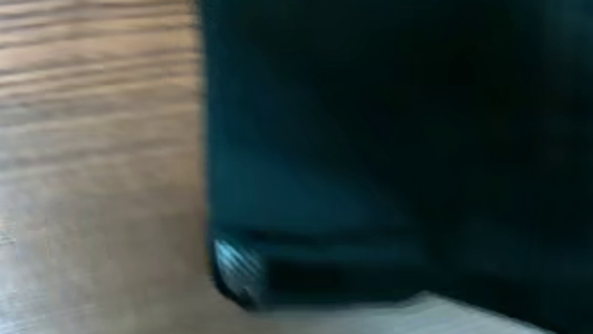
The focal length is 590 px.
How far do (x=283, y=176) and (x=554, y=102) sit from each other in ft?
0.288

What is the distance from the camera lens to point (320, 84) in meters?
0.159

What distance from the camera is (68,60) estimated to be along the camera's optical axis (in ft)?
0.461

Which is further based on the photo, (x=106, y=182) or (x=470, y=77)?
(x=470, y=77)

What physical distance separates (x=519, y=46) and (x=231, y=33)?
3.39 inches

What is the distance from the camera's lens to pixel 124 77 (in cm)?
14.6

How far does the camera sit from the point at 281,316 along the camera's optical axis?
18.1 cm

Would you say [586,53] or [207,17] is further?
[586,53]

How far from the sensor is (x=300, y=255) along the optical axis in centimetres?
16.5

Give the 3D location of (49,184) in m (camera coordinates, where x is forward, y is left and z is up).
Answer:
(0.146, 0.062, -0.004)

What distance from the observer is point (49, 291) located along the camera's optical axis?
0.152m

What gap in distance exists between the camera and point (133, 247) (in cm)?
15.8

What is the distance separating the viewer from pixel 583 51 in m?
0.182

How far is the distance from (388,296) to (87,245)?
0.297 feet

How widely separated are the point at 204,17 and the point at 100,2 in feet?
0.083

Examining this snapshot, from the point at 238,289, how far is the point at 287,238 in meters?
0.022

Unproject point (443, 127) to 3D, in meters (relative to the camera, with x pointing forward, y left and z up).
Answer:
(0.174, -0.043, 0.011)

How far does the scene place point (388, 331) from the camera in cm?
19.8

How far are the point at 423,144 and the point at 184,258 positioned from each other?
76 mm

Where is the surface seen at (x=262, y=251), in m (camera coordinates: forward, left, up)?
(0.163, 0.010, -0.023)
